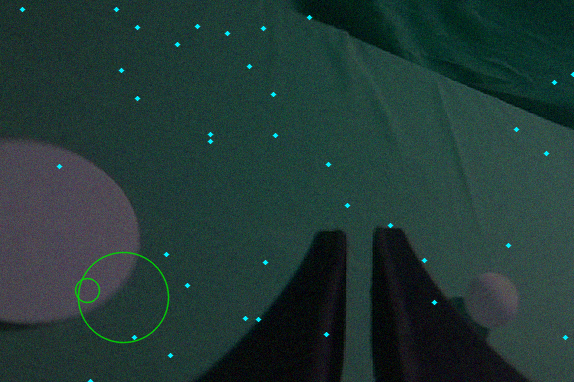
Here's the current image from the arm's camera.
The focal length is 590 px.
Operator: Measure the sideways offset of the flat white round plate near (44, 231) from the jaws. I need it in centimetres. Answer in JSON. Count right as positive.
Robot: {"right_cm": -17.6}
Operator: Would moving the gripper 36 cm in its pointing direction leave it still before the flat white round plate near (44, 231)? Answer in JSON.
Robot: {"answer": false}
